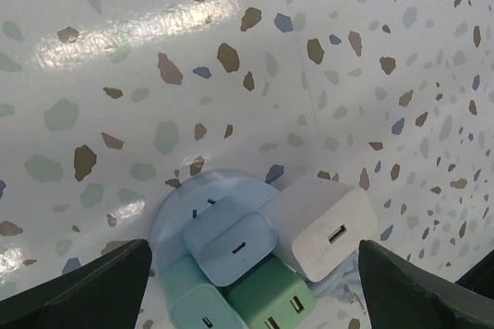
In this image, the depth of the white charger at (320,217) is roughly 19.0 centimeters.
The lateral shift required before the jaws line up with the blue charger at (199,313) is 2.9 centimeters to the left.
Right now, the USB port at (296,304) is 7.4 centimeters from the gripper tips.
To be in line with the white charger at (320,217), the fingertips should slide 3.4 centimeters to the right.
